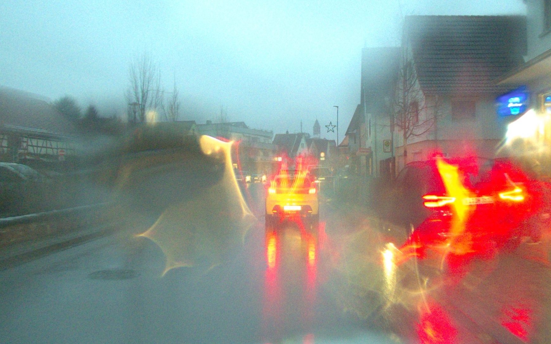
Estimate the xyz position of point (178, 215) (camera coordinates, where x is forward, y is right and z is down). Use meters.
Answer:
(18.41, -3.49, 1.48)

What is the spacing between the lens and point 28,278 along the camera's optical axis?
7.36m

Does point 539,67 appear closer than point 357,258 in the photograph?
No

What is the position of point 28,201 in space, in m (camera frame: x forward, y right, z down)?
(10.91, -5.21, 0.60)

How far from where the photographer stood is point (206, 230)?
13.6 metres

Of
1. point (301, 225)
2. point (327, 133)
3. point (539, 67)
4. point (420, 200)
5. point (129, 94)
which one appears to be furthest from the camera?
point (327, 133)

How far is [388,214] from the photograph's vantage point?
11660mm

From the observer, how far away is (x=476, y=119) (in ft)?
85.1

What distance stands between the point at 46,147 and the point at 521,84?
58619 mm

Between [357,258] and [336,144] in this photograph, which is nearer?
[357,258]

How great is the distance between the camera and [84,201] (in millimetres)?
14678

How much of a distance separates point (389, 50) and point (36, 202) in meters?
9.77

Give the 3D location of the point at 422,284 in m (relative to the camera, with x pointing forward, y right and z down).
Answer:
(7.13, 2.07, 1.50)

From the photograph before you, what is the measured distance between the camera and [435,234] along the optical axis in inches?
329

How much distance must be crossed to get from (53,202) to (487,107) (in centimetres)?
2140

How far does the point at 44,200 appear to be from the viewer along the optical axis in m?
12.5

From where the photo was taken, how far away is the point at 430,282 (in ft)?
23.5

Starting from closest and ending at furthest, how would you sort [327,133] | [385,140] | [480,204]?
[480,204]
[385,140]
[327,133]

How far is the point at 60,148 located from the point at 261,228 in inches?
1693

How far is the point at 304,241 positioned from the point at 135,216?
5364 mm

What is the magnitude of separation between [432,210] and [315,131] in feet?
198

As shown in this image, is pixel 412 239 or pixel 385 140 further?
pixel 385 140

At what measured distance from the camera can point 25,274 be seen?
7.73m
